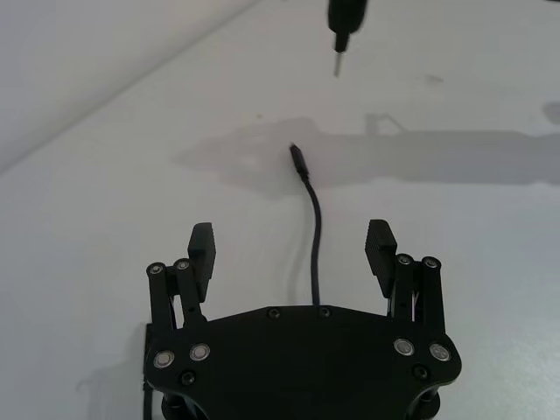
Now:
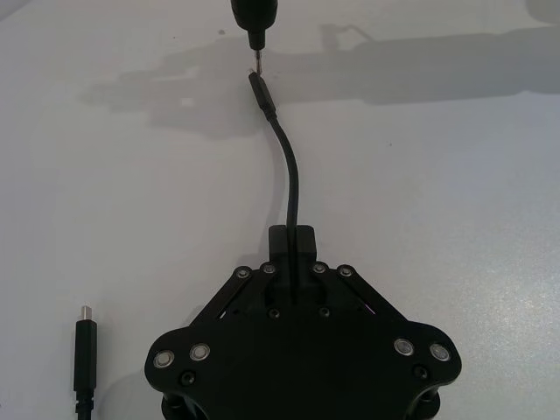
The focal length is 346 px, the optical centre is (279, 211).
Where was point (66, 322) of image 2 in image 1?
[132, 339]
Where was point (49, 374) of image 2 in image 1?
[118, 377]
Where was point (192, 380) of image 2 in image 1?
on the gripper
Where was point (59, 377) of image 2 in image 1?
[126, 380]
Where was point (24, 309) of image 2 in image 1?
[101, 328]
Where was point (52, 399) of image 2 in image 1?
[121, 396]
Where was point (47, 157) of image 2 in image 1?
[121, 215]
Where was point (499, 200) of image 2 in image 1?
[473, 252]
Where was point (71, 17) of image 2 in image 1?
[143, 110]
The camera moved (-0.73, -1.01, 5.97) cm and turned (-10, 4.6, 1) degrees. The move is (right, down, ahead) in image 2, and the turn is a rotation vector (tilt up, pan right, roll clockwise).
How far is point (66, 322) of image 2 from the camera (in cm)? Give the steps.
In image 1: (132, 339)
Lens distortion: small
Without the rotation = (132, 339) rotated by (10, -4.6, -1) degrees = (108, 280)
Parallax in x = 108 - 66 = 42 px
Pixels from centre = 108 - 279 = -171 px
Depth = (focal length · move right - pixels from centre · move ahead) / parallax = (346 · (-0.73) - (-171) · 5.97) / 42 = (-252.58 - (-1020.87)) / 42 = 768.29 / 42 = 18.3 cm
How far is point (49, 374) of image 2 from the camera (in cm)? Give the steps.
In image 1: (118, 377)
Lens distortion: small
Without the rotation = (118, 377) rotated by (10, -4.6, -1) degrees = (97, 316)
Parallax in y = 316 - 374 = -58 px
Pixels from centre = 316 - 211 = 105 px
Depth = (focal length · move down - pixels from centre · move ahead) / parallax = (346 · (-1.01) - 105 · 5.97) / (-58) = (-349.46 - 626.85) / (-58) = -976.31 / (-58) = 16.8 cm
